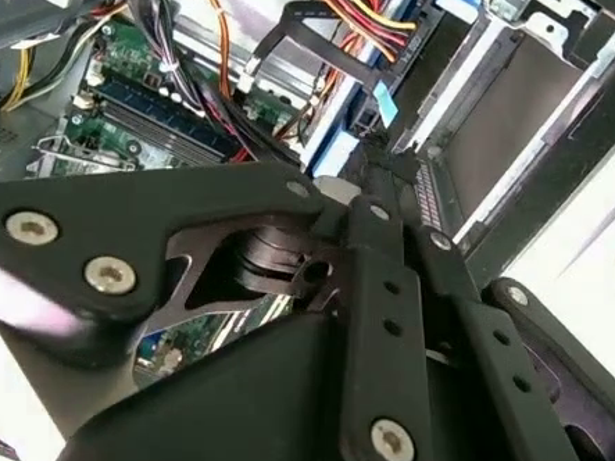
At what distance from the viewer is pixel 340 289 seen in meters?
0.092

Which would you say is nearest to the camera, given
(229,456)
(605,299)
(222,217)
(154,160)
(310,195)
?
(229,456)

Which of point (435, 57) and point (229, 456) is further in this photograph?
point (435, 57)

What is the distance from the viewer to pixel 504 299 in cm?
11.5

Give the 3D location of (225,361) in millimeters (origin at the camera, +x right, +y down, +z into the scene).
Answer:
(-11, 17, 74)

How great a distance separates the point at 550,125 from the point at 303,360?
0.599 feet

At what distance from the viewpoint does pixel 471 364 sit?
8.9cm

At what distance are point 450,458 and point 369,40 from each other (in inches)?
7.36

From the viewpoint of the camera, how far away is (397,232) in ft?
0.396

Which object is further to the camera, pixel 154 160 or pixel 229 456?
pixel 154 160

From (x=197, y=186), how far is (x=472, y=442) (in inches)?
2.40

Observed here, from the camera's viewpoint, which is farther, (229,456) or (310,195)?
(310,195)

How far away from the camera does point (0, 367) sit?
0.226 ft

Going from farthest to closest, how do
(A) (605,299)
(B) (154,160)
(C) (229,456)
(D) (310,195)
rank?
(A) (605,299)
(B) (154,160)
(D) (310,195)
(C) (229,456)

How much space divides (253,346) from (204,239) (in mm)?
29

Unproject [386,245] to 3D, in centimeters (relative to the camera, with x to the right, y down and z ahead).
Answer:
(1.6, 0.3, 11.3)

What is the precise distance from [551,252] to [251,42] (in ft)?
0.945

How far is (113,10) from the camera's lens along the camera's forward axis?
337 millimetres

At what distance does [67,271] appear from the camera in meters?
0.070

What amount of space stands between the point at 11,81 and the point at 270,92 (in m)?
0.187

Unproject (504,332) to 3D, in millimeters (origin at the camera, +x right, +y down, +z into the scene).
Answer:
(35, 18, 96)

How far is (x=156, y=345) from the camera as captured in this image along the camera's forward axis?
1.599 feet

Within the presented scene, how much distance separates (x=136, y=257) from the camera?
0.077m
